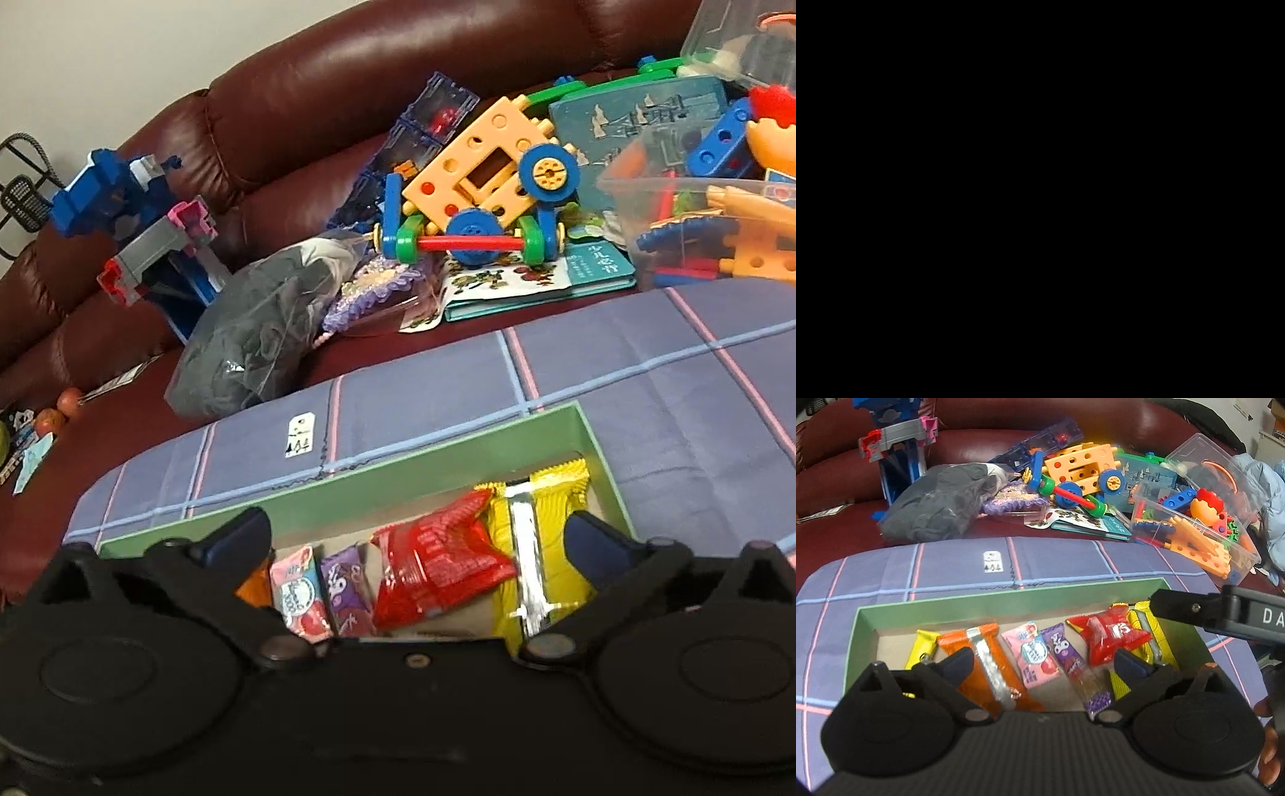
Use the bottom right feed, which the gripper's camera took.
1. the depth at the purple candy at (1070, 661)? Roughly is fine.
231 millimeters.
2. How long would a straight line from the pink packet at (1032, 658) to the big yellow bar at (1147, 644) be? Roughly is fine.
138 millimeters.
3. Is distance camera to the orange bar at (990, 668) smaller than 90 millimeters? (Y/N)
N.
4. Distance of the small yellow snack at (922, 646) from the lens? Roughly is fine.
207 millimeters.
